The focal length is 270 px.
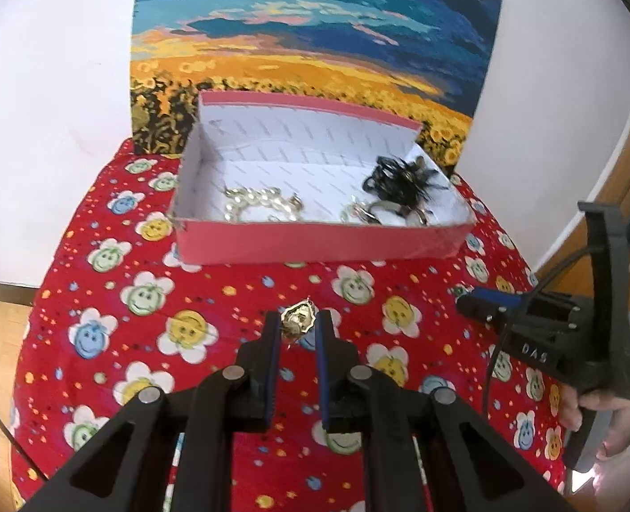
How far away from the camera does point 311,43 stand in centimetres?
24.8

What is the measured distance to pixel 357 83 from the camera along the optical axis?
29.3 cm

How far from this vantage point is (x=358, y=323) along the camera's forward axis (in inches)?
7.82

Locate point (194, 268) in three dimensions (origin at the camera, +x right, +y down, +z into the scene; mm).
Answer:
(-93, 10, 196)

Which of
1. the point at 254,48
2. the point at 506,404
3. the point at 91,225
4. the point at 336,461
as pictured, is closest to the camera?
the point at 336,461

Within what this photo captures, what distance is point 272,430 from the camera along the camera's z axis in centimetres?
13.5

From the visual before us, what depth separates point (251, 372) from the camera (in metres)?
0.07

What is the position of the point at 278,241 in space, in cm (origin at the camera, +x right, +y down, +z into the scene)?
(-2.6, -1.1, 19.5)

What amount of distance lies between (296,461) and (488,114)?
0.57m

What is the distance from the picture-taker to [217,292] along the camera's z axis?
188mm

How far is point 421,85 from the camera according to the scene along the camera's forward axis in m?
0.30

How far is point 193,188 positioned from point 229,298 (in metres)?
0.13

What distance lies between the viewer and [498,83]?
33.6 centimetres

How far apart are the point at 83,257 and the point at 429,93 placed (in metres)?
0.45

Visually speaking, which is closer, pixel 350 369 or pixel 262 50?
pixel 350 369

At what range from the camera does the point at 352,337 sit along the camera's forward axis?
19.0 cm

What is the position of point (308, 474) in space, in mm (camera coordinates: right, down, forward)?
(-1, 125, 120)

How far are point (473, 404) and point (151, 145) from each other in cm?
44.1

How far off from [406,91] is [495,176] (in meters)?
0.34

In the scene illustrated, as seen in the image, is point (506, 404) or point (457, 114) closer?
point (506, 404)

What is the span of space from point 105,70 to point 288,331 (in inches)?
16.30

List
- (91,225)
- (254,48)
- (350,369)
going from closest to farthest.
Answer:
1. (350,369)
2. (91,225)
3. (254,48)
